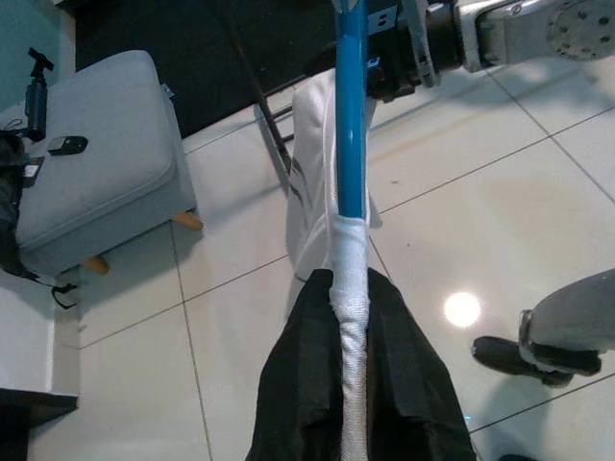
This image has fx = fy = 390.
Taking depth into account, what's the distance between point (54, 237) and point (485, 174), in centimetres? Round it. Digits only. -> 109
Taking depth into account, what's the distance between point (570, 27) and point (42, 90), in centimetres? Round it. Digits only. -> 126
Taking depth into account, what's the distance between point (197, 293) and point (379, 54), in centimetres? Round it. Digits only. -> 90
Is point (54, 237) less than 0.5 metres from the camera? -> nope
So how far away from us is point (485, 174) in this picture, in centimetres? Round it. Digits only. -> 105
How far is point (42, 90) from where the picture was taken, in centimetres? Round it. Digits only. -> 108
